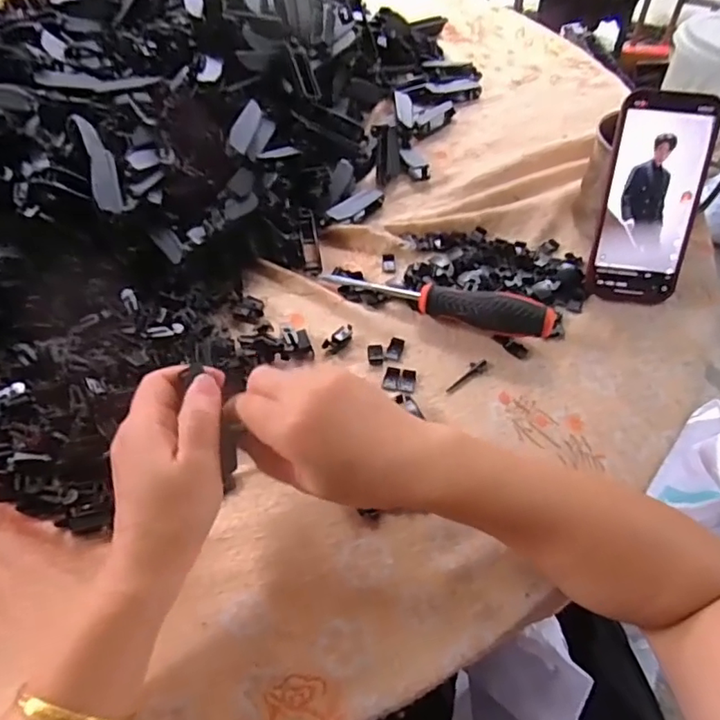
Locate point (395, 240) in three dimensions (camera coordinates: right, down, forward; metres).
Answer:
(0.035, -0.109, 0.509)

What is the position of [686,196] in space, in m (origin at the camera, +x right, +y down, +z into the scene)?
(0.262, -0.130, 0.422)

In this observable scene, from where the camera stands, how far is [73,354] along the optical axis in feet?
1.386

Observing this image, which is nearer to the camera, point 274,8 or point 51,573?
point 51,573

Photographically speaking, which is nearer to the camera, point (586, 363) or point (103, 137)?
point (586, 363)

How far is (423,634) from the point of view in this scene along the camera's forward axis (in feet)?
1.026

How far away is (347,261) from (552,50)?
0.452m

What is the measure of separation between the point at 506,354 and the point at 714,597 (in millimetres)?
222

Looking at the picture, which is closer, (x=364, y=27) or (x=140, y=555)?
(x=140, y=555)

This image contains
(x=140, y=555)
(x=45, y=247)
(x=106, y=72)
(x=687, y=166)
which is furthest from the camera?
(x=106, y=72)

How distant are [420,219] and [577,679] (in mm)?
447

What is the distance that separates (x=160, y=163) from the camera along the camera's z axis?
1.618 ft

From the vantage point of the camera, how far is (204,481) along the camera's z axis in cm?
28.4

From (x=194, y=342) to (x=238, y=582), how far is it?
0.588 feet

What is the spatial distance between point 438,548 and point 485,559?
0.102ft

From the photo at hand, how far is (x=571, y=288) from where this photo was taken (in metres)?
0.468

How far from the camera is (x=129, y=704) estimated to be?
0.271 metres

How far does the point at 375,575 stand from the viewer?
0.336 m

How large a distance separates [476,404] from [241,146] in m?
0.323

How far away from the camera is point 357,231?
0.513 m

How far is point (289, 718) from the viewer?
11.45 inches

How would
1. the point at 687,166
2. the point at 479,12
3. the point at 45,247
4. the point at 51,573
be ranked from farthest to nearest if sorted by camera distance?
the point at 479,12, the point at 45,247, the point at 687,166, the point at 51,573

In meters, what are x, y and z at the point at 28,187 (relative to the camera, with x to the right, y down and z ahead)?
(-0.261, -0.135, 0.470)
